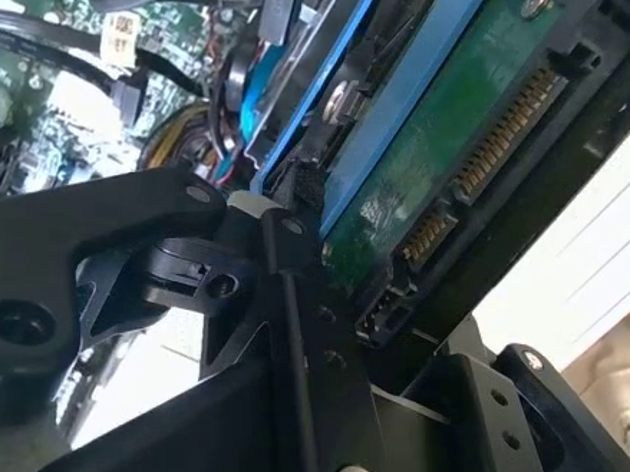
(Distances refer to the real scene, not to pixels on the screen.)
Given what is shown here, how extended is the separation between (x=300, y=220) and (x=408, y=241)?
25mm

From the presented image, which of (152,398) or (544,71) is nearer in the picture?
(544,71)

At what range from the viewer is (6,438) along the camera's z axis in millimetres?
63

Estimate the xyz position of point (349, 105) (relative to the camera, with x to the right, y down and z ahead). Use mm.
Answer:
(9, -36, 155)

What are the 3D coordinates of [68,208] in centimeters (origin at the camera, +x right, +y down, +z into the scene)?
(-3.7, -0.4, 8.5)

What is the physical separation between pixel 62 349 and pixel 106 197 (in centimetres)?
3.4

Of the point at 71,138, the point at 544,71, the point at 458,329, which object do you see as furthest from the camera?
the point at 71,138

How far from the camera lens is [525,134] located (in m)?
0.091

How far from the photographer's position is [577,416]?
4.02 inches

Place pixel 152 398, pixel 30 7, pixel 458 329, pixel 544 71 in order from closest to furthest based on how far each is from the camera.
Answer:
pixel 544 71, pixel 458 329, pixel 152 398, pixel 30 7

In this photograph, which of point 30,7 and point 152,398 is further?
point 30,7

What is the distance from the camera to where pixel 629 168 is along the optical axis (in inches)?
15.92

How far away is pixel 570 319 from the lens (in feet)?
1.575

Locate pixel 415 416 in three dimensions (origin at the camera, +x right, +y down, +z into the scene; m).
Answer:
(0.016, 0.029, 0.090)

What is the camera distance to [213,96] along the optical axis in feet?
0.959

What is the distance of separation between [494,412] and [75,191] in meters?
0.074

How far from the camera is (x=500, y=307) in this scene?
0.471 m

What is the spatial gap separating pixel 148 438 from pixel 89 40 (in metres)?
0.200

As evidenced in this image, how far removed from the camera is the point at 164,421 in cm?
6.8

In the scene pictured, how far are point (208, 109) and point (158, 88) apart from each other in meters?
0.071

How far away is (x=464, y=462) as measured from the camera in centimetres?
8.2

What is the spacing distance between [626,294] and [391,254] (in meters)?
0.439

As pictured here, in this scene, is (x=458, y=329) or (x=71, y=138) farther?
(x=71, y=138)
